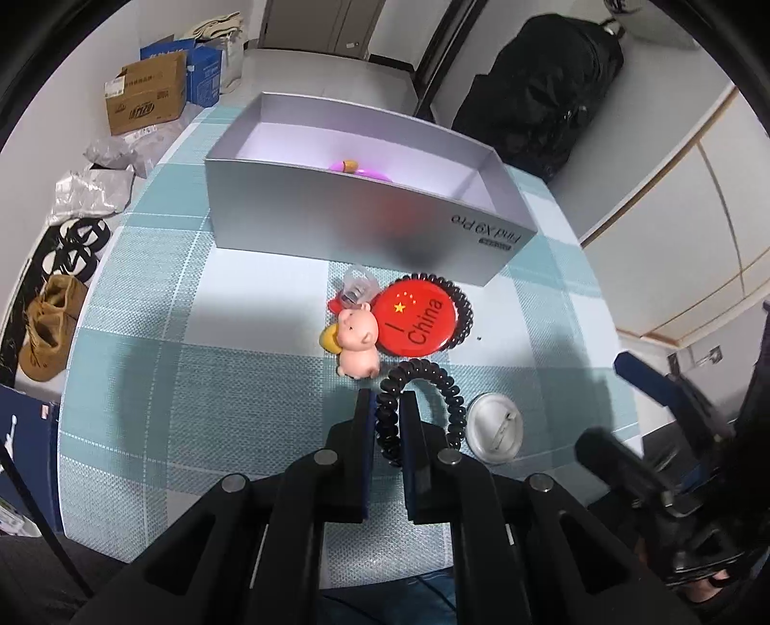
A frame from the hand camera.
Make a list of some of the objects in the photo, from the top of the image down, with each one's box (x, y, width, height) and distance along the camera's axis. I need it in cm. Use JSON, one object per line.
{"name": "silver box", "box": [205, 93, 332, 193], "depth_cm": 11.7}
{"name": "red round badge", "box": [372, 279, 85, 79], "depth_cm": 14.7}
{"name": "pink pig figurine", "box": [336, 303, 44, 76], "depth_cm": 13.5}
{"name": "yellow toy", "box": [319, 323, 23, 32], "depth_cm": 14.2}

